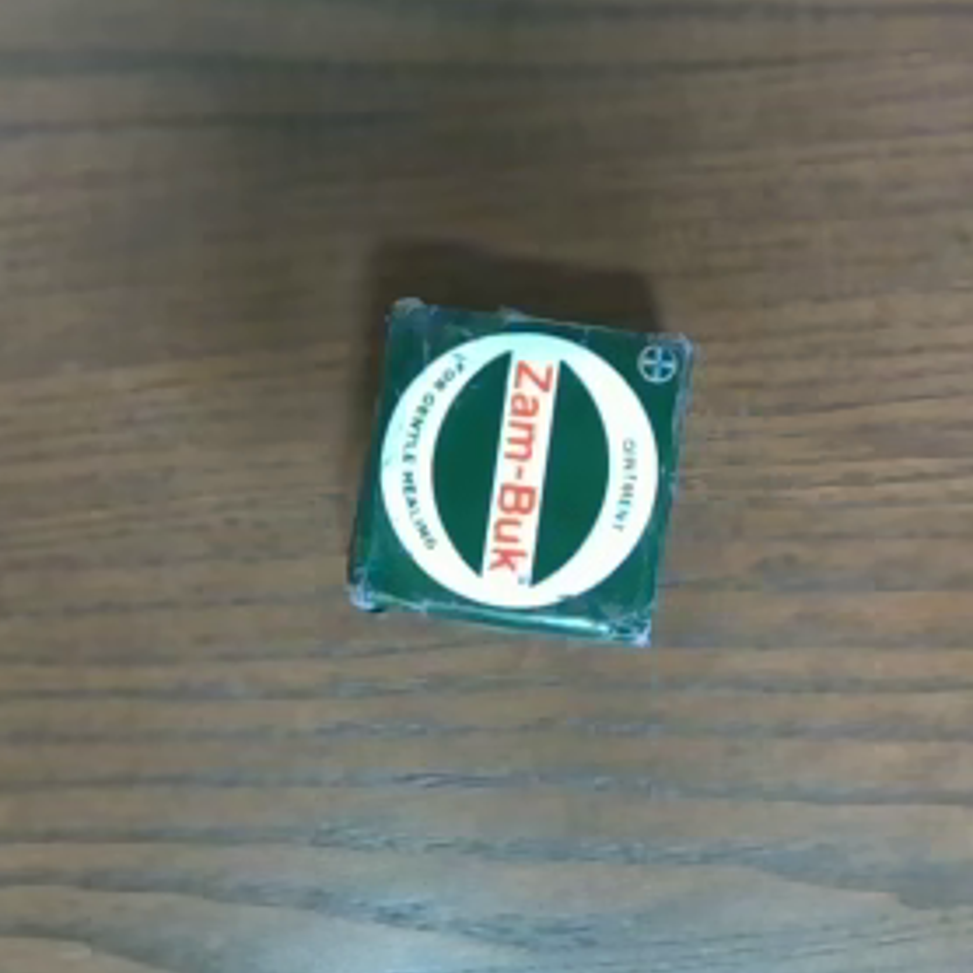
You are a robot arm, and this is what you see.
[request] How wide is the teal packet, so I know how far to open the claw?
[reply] ~2.4 inches
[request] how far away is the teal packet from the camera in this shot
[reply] ~9.1 inches
